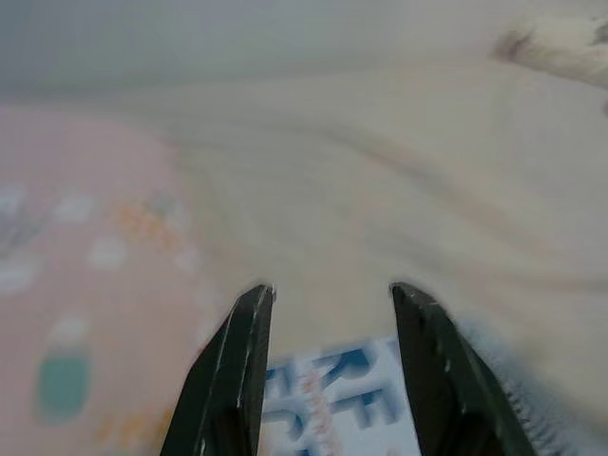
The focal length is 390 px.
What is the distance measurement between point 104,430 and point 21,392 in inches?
1.25

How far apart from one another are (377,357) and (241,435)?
0.226 metres

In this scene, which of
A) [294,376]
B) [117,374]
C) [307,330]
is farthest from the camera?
[307,330]

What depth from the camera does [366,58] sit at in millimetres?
927

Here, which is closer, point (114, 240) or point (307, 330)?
point (114, 240)

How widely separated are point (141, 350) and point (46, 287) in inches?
2.13

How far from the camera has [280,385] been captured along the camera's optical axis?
0.878 feet

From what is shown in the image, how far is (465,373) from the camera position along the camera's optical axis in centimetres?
7.3

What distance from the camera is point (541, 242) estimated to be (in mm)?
408

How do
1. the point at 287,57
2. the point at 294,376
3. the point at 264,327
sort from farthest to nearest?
the point at 287,57
the point at 294,376
the point at 264,327

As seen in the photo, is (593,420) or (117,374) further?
(593,420)

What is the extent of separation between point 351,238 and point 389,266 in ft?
0.176

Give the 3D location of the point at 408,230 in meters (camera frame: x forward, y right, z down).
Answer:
(0.424, 0.112, 0.002)

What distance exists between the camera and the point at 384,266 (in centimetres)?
37.7

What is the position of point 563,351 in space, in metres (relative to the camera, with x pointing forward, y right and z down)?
(0.296, 0.198, 0.095)

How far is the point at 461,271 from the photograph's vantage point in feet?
1.222

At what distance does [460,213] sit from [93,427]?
41.4 centimetres

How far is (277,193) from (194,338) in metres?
0.299

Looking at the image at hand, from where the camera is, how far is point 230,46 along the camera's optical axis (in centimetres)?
82.9

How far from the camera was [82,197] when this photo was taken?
261 millimetres

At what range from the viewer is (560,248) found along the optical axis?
0.401m

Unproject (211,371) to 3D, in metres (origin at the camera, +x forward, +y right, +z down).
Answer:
(0.074, -0.018, 0.027)

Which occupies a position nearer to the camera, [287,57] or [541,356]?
[541,356]
